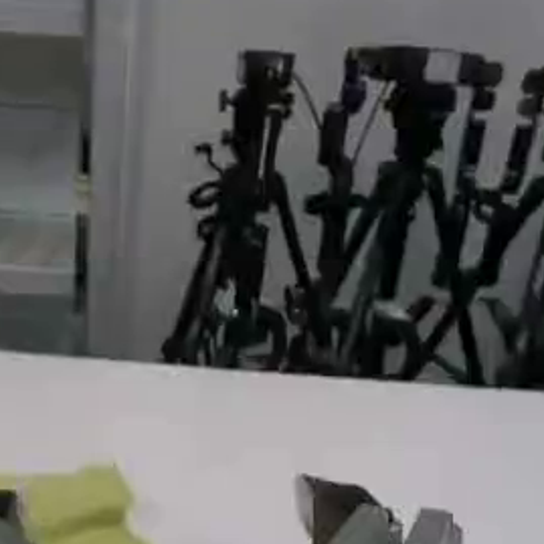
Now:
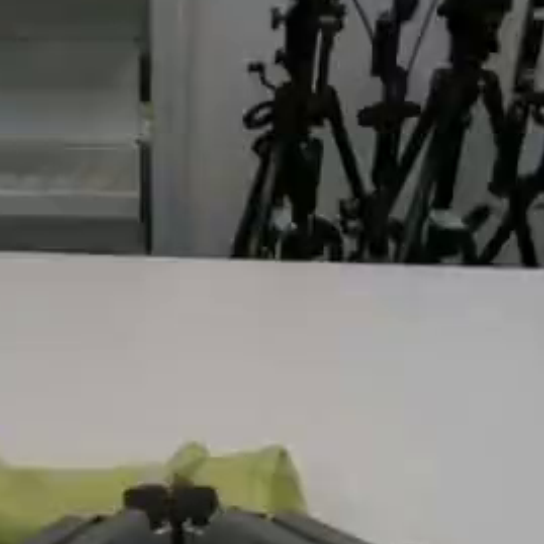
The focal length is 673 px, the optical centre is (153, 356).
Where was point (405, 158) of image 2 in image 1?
[350, 248]
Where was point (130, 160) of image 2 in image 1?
[67, 234]
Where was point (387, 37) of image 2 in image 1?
[334, 127]
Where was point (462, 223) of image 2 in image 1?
[405, 314]
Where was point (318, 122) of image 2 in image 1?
[264, 207]
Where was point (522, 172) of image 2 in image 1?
[464, 267]
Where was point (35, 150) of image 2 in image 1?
out of view
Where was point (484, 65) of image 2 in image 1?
[428, 161]
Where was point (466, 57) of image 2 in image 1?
[410, 152]
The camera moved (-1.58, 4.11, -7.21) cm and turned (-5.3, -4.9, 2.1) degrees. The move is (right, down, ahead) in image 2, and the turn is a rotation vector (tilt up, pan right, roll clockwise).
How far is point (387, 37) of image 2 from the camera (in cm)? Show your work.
In image 1: (334, 127)
Lens distortion: small
Without the rotation = (334, 127) rotated by (5.3, 4.9, -2.1) degrees = (395, 39)
Parallax in x = 395 - 387 = 8 px, too small to triangulate
Depth ≈ 105.4 cm
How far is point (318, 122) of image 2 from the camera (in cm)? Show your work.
In image 1: (264, 207)
Lens distortion: small
Without the rotation = (264, 207) rotated by (5.3, 4.9, -2.1) degrees = (321, 131)
Parallax in y = 131 - 122 = 9 px, too small to triangulate
Depth ≈ 102.3 cm
